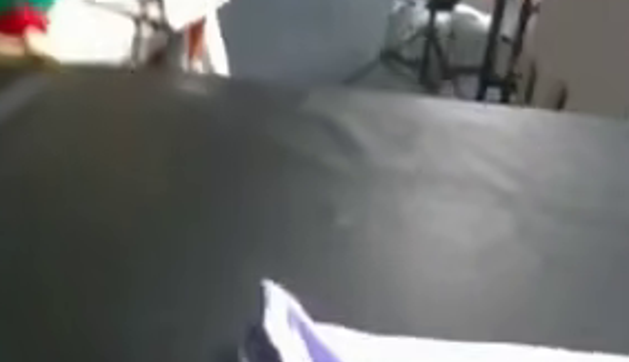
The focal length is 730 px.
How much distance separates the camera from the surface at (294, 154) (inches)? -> 19.6 inches.
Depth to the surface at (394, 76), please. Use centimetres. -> 365.9 centimetres.
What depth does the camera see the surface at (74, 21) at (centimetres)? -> 76.5 centimetres.
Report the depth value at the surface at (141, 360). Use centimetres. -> 28.5 centimetres.
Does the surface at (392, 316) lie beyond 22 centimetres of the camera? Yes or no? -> Yes.
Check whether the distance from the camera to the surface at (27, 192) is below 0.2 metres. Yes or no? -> No.
